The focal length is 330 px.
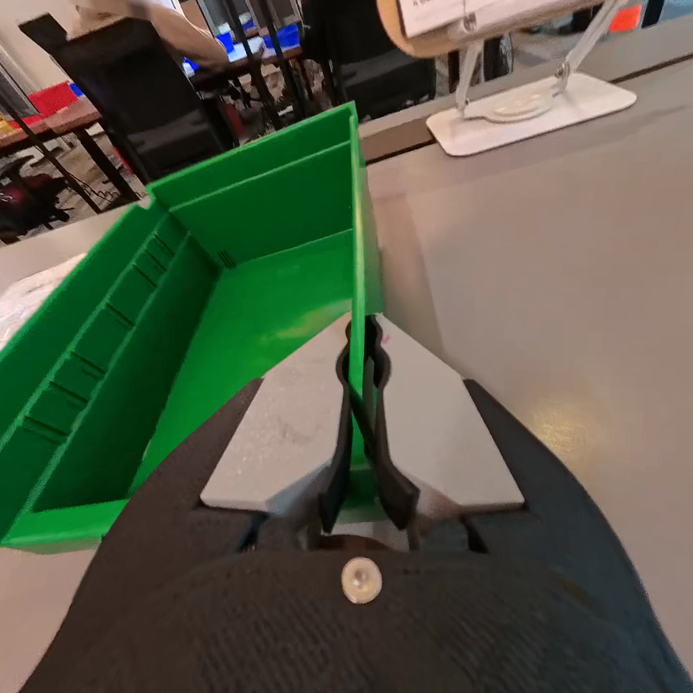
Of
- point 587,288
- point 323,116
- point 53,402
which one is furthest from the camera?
point 323,116

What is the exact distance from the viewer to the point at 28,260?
60.2cm

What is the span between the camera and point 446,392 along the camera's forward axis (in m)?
0.09

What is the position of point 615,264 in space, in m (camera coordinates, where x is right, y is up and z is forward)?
(0.202, 0.061, 0.238)

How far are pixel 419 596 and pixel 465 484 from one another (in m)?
0.03

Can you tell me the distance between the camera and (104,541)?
0.199 feet

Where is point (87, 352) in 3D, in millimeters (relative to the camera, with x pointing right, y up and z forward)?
(-163, -4, 224)

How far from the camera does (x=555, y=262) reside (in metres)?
0.26

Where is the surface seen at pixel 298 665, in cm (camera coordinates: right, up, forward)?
(-0.6, -4.0, 4.2)

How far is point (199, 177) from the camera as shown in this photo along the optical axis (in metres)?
0.30

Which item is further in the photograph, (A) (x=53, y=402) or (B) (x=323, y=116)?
(B) (x=323, y=116)

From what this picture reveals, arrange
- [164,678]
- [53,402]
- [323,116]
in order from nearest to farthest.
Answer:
1. [164,678]
2. [53,402]
3. [323,116]

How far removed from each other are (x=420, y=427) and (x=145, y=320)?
0.846 feet

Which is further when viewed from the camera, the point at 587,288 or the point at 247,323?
the point at 247,323

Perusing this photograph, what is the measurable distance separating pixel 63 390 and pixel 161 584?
204 mm

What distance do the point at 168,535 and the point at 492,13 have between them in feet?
1.44

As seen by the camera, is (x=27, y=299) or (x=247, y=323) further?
(x=27, y=299)

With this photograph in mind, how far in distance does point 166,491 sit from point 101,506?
127 millimetres

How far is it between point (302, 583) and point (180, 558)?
2.2cm

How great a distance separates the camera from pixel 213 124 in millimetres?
1787

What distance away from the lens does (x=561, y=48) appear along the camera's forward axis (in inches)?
108.54

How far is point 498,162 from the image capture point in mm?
378

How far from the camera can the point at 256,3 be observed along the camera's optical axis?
1.31 meters
